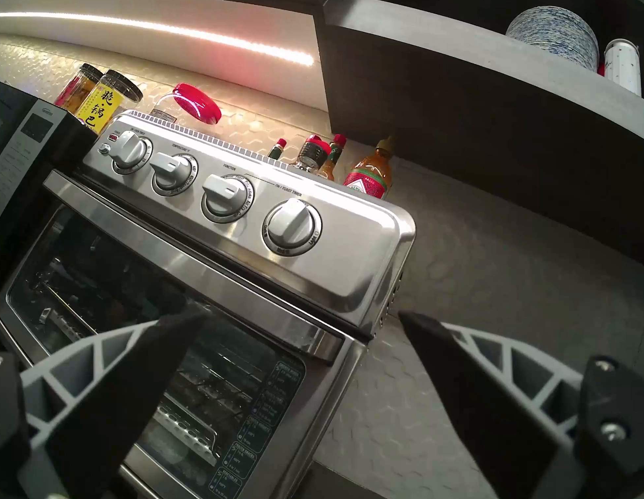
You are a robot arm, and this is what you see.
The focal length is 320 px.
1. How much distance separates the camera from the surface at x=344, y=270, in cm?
Around 24.9 cm.
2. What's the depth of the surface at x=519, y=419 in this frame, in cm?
Its depth is about 5.9 cm.
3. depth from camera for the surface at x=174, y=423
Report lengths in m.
0.243 m or so.
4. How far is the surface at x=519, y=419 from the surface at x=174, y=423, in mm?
The distance is about 266 mm.
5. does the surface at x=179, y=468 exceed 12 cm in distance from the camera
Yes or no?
yes
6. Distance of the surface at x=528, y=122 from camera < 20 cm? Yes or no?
no
